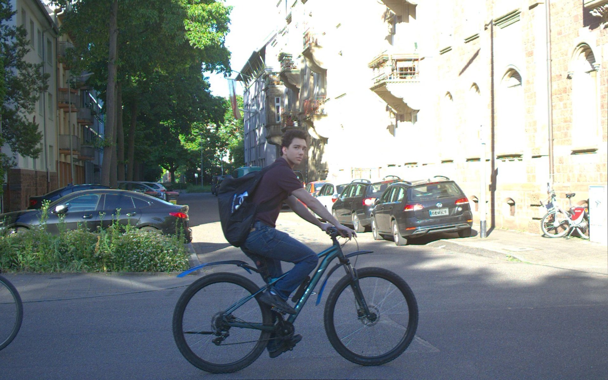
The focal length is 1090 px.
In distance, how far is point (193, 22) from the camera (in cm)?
3850

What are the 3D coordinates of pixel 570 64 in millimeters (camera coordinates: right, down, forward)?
(5943, -2670, 23988)

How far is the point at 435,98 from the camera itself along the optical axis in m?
35.3

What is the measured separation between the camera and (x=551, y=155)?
24.5m

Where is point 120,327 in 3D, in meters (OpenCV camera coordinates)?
(-1.77, 1.37, 10.58)

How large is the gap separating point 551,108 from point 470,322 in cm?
1489

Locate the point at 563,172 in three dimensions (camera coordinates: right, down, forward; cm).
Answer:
(590, -30, 2449)

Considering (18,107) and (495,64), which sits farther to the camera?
(18,107)

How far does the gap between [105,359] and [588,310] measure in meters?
5.15

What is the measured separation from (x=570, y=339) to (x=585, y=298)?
307cm

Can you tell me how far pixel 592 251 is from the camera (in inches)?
782

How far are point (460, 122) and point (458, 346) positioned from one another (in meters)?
25.5

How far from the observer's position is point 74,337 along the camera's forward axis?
33.1 feet

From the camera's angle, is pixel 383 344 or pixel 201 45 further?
pixel 201 45

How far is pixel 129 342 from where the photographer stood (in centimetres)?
975

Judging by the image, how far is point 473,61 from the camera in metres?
31.6

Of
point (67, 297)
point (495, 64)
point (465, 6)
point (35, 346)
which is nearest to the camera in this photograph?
point (35, 346)

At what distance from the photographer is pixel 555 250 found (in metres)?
20.4

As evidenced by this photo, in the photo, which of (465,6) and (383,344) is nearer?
(383,344)

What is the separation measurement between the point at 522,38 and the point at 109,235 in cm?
1249

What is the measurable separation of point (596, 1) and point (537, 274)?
7.71m

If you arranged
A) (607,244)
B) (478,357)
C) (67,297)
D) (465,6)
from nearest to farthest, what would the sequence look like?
1. (478,357)
2. (67,297)
3. (607,244)
4. (465,6)

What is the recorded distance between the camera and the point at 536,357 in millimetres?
8654
